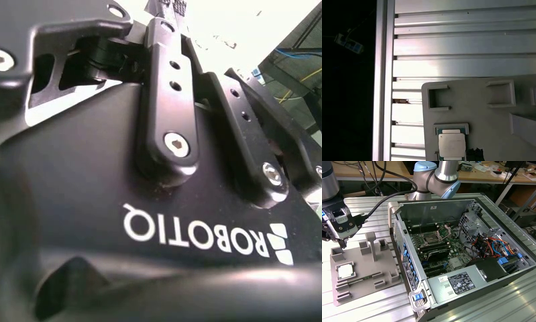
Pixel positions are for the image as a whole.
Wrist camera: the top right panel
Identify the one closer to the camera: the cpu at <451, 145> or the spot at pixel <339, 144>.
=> the cpu at <451, 145>
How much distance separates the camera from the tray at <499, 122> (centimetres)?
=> about 27.1 cm
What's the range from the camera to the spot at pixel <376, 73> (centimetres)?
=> about 32.0 cm
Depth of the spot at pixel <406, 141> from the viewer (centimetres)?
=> about 30.0 cm
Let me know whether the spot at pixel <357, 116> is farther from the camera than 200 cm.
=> no
